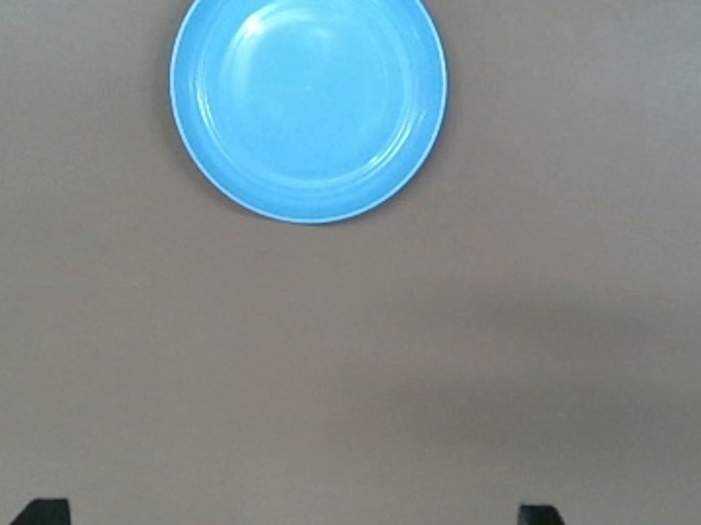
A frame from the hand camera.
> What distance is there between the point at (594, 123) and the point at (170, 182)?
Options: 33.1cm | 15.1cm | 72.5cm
33.1cm
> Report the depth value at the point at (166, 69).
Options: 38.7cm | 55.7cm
55.7cm
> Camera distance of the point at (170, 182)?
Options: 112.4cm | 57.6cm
57.6cm
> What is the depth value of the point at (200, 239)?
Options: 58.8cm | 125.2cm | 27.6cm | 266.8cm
58.8cm
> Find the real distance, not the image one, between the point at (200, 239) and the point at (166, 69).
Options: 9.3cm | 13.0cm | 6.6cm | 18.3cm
13.0cm
